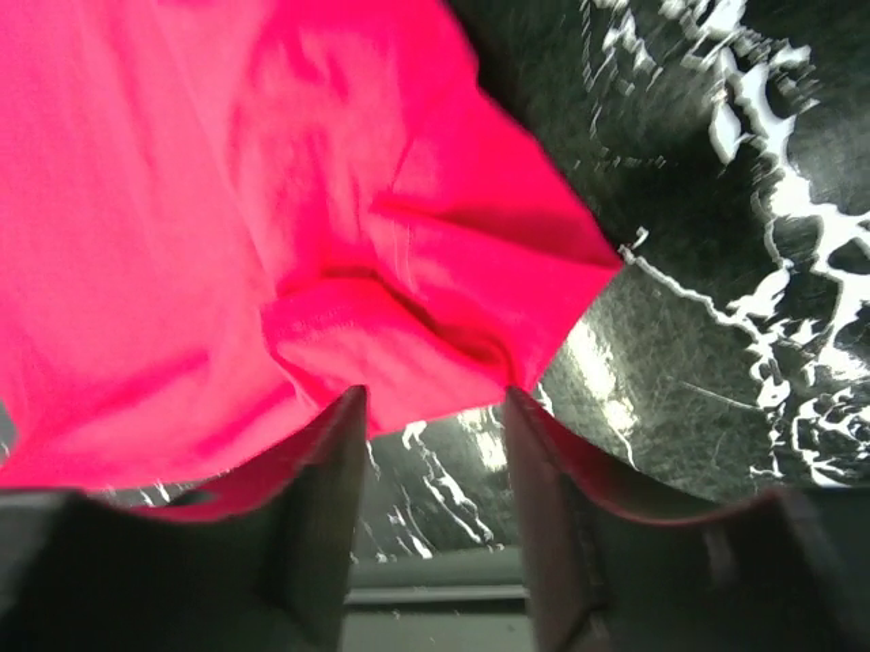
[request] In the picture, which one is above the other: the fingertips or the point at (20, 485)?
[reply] the fingertips
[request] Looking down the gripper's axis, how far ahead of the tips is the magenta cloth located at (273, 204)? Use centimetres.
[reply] 10.8 centimetres
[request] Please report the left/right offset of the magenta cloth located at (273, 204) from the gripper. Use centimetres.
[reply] 6.9 centimetres left
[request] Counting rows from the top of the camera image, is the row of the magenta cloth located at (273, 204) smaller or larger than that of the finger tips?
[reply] smaller
